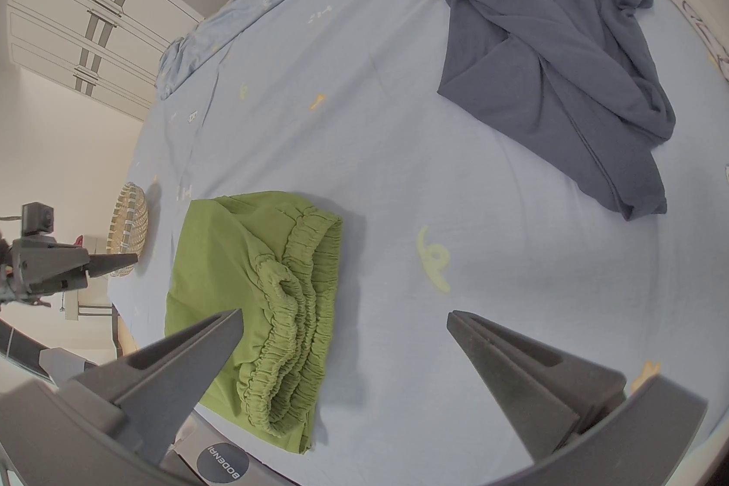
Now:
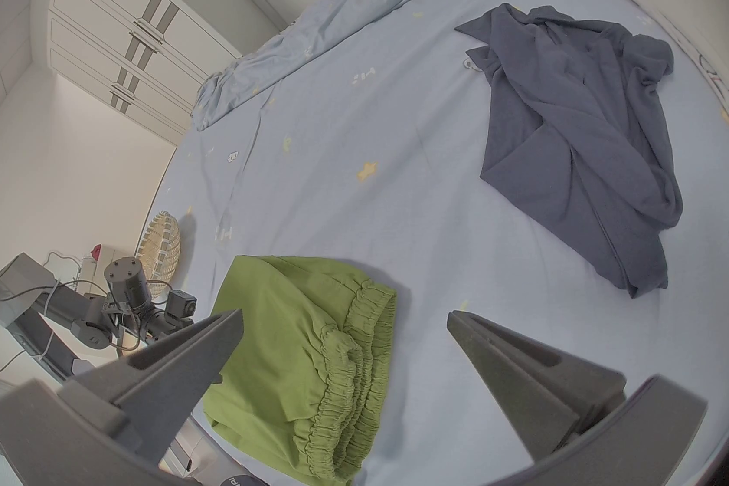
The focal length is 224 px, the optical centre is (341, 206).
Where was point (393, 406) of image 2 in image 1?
[353, 355]
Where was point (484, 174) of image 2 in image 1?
[441, 88]
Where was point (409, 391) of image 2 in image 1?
[369, 336]
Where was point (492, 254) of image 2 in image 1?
[455, 173]
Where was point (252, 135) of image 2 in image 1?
[210, 91]
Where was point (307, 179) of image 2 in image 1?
[260, 122]
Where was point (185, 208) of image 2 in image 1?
[152, 178]
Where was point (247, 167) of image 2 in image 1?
[206, 123]
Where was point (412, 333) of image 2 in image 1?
[367, 269]
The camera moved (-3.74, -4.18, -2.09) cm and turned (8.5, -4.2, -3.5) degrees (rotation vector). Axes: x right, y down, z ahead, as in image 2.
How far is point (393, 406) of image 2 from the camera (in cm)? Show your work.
In image 1: (353, 355)
Lens distortion: too large to triangulate
Depth by eye ~ 17.2 cm
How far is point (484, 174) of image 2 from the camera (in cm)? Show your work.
In image 1: (441, 88)
Lens distortion: too large to triangulate
Depth by eye ~ 21.5 cm
